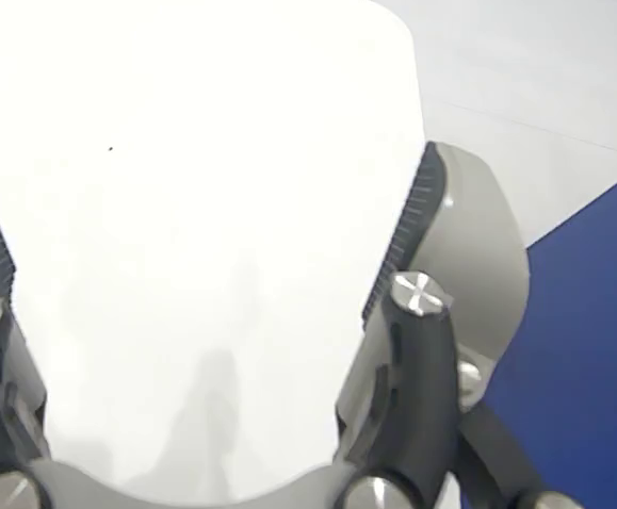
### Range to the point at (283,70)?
41.4 centimeters

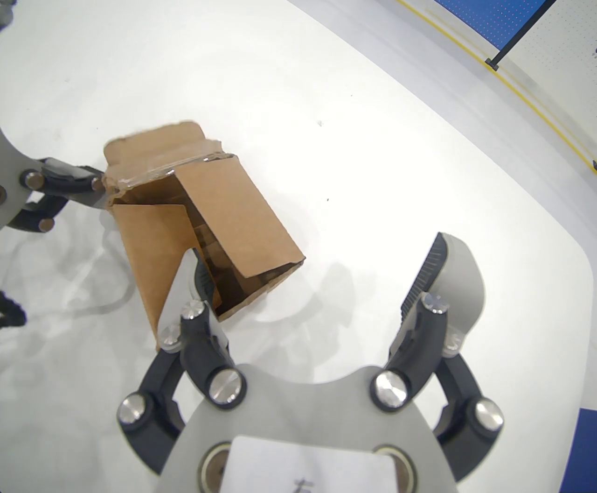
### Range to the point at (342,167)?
25.9 centimeters

